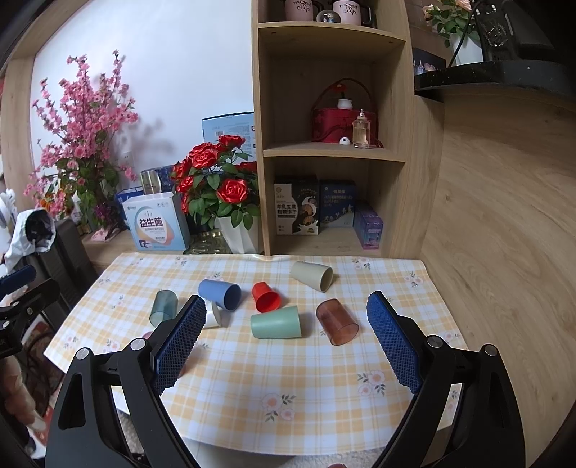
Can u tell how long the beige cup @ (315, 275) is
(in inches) 4.8 in
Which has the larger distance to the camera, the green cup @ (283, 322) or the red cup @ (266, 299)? The red cup
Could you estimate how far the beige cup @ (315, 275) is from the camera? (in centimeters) 58.2 cm
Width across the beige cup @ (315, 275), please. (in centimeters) 6.3 cm
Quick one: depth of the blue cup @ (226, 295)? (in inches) 21.3 in
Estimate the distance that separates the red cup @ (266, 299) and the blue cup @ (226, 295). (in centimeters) 10.2 cm
